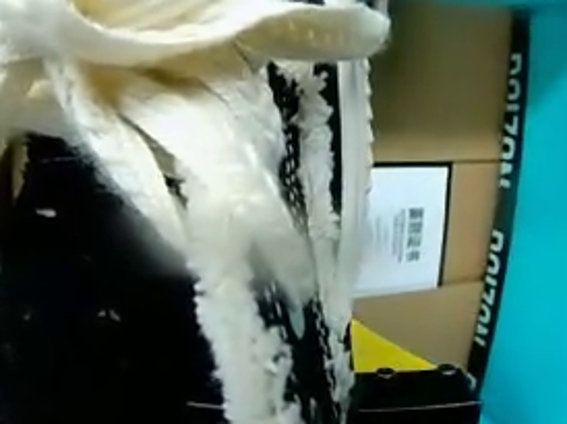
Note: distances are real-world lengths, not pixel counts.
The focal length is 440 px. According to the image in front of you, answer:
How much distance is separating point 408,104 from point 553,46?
126mm

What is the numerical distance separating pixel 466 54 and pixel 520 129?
76 millimetres

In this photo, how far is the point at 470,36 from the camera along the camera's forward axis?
1.034 ft

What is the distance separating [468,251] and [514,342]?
0.308 feet

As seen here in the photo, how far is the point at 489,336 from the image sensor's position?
1.189 feet

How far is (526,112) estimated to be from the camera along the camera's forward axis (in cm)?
30.4

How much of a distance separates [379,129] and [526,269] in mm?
168

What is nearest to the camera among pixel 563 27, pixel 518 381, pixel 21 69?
pixel 21 69

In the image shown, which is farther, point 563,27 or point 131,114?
point 563,27

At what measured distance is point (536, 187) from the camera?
0.983ft

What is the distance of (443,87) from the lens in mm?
326

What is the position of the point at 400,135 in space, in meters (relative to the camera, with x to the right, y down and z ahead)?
(0.092, -0.061, 0.335)

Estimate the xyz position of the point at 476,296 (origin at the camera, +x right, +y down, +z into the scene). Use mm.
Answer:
(179, 83, 377)

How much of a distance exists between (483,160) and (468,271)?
0.104 m

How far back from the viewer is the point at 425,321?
380mm

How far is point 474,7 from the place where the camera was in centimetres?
30.8

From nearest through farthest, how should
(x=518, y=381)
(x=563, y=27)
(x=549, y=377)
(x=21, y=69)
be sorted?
(x=21, y=69) < (x=563, y=27) < (x=549, y=377) < (x=518, y=381)

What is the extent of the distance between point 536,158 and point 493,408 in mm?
242

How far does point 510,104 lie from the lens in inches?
12.72

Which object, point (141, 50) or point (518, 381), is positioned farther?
point (518, 381)

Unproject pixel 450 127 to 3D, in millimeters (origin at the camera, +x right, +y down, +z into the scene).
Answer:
(136, -69, 336)

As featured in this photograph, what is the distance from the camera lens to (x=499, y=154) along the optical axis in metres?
0.345

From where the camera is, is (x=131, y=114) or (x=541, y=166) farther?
(x=541, y=166)
